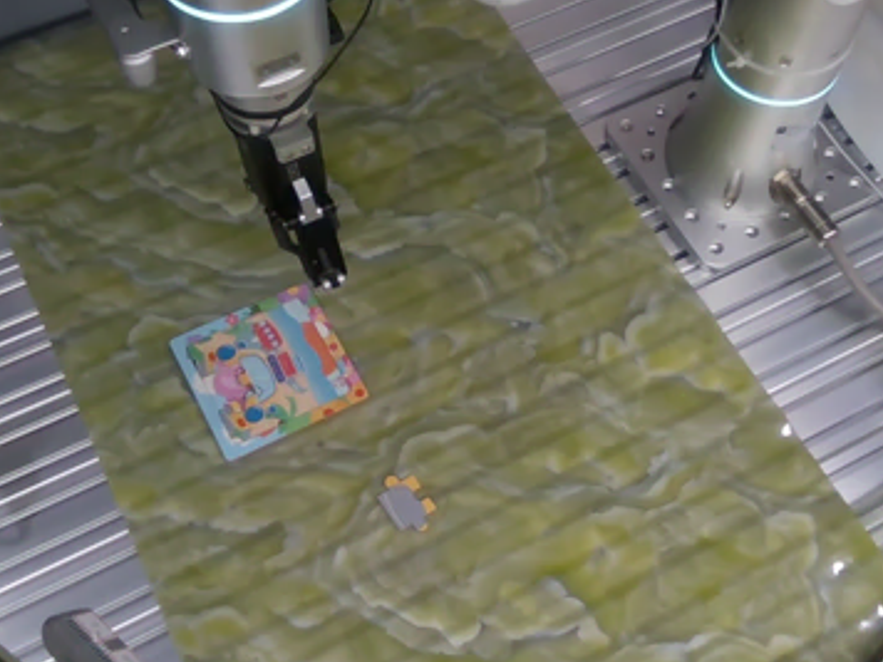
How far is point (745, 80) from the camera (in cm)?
107.4
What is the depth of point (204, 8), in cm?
67.1
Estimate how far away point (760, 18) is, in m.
1.01
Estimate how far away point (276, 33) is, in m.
0.70
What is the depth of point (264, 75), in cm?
72.3
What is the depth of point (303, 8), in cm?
70.0
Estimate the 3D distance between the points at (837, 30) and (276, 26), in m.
0.54
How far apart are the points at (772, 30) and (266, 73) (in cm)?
49.8
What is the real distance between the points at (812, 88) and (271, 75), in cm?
56.2
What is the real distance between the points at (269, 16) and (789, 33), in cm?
51.1
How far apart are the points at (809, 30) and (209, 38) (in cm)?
54.7
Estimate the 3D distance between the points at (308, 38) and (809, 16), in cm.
47.8
